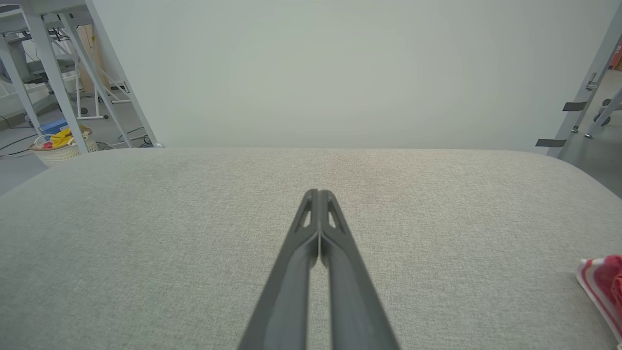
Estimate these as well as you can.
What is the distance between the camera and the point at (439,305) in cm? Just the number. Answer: 19.9
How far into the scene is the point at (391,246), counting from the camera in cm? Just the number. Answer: 24.9
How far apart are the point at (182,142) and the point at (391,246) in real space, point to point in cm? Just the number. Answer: 78.6
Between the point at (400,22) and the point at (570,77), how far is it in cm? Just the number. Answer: 38.2
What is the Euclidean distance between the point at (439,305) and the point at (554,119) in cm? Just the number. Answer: 61.2
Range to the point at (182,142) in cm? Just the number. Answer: 80.9
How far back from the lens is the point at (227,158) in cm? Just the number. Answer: 44.3
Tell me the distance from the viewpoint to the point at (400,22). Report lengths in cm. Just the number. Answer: 48.2
